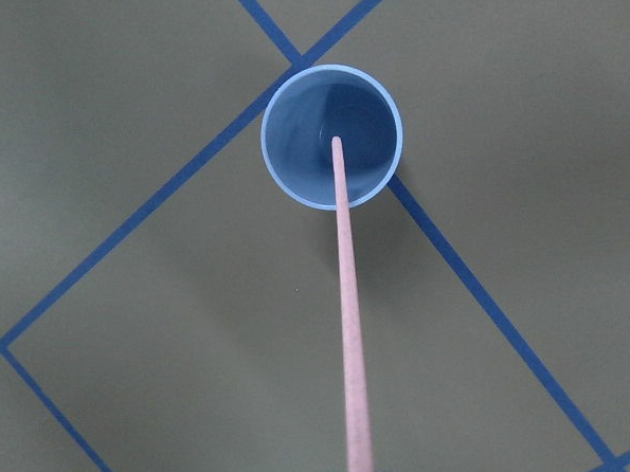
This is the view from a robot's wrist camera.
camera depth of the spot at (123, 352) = 45.4 centimetres
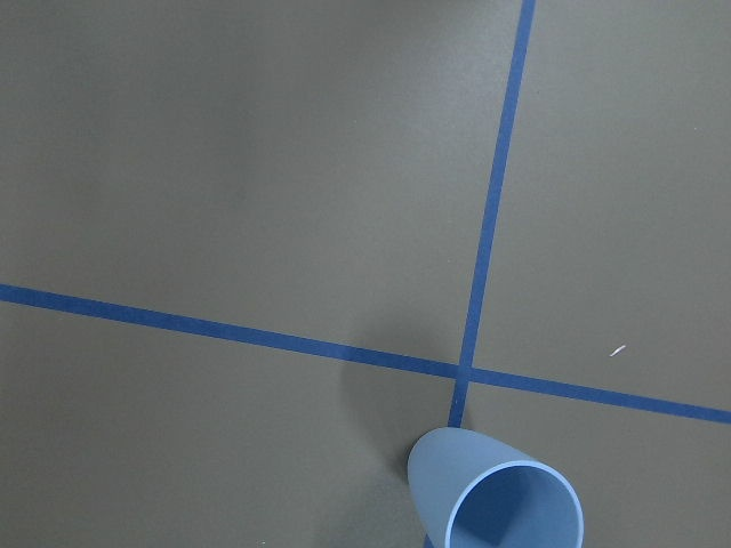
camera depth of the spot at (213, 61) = 34.0 centimetres
